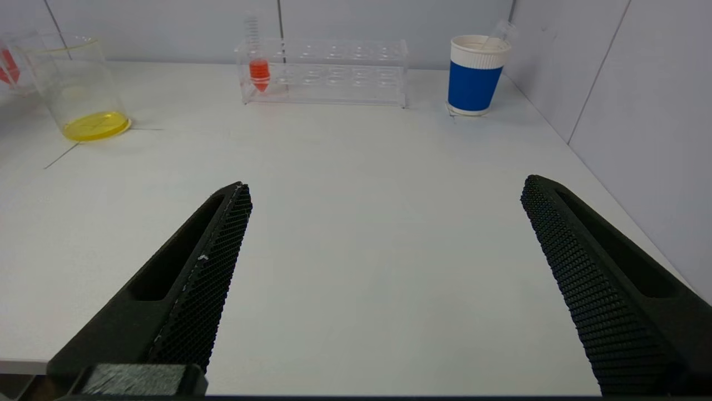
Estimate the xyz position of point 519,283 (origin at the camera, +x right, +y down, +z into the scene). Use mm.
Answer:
(122, 60, 275)

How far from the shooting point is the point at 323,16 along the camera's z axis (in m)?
0.624

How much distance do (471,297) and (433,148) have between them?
215 mm

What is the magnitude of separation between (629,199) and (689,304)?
0.333 metres

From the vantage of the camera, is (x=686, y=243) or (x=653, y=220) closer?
(x=686, y=243)

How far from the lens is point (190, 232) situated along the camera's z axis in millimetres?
98

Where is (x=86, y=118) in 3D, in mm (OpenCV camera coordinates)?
(-317, -101, 418)

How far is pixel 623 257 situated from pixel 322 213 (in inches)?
10.44

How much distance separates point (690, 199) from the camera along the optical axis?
0.281m

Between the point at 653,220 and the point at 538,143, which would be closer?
the point at 653,220

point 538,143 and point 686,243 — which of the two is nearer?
point 686,243

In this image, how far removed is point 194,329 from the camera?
81mm

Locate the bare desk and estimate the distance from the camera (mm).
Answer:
(356, 184), 373 mm

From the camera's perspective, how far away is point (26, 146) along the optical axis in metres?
0.420

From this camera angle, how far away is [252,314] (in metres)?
0.249

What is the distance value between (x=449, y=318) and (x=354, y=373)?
77 mm

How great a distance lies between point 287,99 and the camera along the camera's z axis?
53.4 centimetres

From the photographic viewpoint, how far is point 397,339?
9.30 inches
